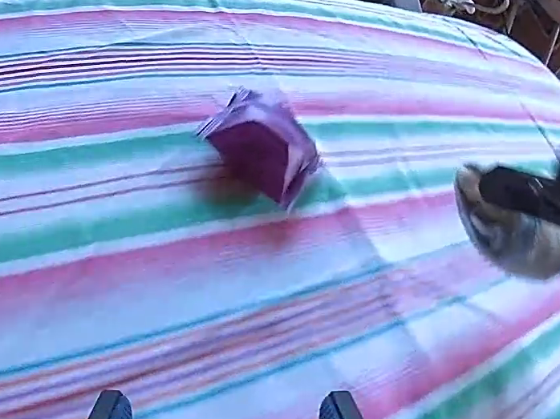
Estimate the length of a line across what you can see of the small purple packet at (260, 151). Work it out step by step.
True size: about 4.3 cm
Edges: (236, 176), (295, 118)
Size in the image = sqrt((295 - 236)^2 + (176 - 118)^2) = 83 px
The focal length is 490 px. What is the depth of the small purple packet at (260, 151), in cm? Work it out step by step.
Depth = focal length * true size / size in the image = 490 * 4.3 / 83 = 25.4 cm
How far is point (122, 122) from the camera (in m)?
0.245
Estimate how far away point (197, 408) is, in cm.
18.5
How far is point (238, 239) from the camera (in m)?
0.231
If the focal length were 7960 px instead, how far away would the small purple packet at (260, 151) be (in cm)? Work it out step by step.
Depth = focal length * true size / size in the image = 7960 * 4.3 / 83 = 412.4 cm
